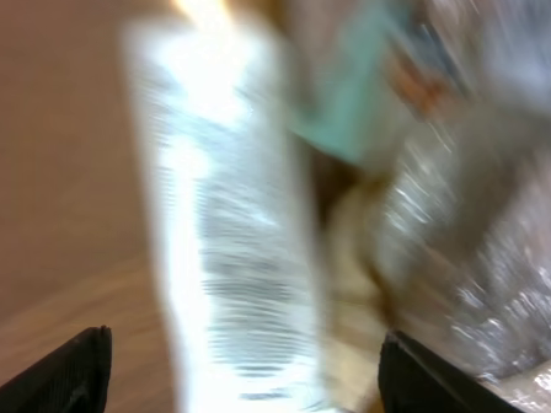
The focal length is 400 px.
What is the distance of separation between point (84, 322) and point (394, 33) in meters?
0.220

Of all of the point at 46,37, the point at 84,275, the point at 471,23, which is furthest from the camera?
the point at 84,275

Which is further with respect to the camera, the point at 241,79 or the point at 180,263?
the point at 180,263

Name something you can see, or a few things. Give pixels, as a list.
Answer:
- white sachet (221, 231)

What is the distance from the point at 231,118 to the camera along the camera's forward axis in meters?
0.183

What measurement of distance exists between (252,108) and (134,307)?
0.127 meters

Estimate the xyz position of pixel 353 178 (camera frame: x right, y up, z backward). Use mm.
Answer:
(35, 12, -183)

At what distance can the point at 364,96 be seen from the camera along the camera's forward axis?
173 mm

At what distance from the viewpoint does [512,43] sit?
16.1 cm

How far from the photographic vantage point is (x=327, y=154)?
0.594 ft

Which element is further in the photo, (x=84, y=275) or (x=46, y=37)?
(x=84, y=275)

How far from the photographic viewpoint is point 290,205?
0.621 feet

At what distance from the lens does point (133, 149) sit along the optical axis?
19.4 centimetres

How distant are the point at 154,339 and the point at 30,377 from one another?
16.5 cm

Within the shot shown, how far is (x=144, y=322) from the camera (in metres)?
0.218

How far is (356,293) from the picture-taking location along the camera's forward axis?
0.198 metres

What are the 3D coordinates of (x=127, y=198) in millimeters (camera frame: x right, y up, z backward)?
(-77, 4, -201)
